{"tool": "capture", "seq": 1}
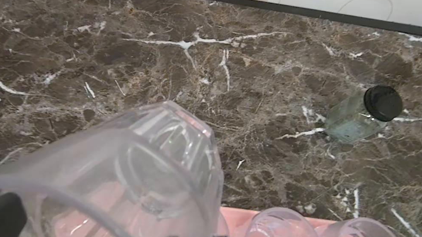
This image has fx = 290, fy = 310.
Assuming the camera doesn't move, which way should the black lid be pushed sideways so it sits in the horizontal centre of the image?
Left.
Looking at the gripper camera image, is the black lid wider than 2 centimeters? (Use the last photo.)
Yes.
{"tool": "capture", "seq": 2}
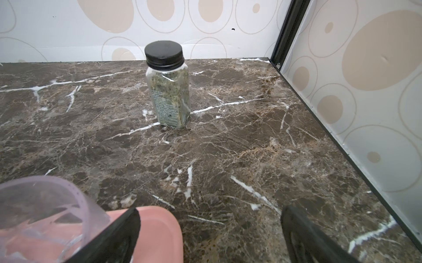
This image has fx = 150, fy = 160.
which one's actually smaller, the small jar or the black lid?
The black lid.
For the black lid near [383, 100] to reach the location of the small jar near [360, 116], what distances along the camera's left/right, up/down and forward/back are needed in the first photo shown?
Left by 1.5 centimeters, down by 2.0 centimeters, forward by 2.1 centimeters.
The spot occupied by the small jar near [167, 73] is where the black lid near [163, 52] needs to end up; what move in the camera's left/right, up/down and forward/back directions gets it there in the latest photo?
Right by 0.3 centimeters, down by 2.0 centimeters, forward by 0.5 centimeters.
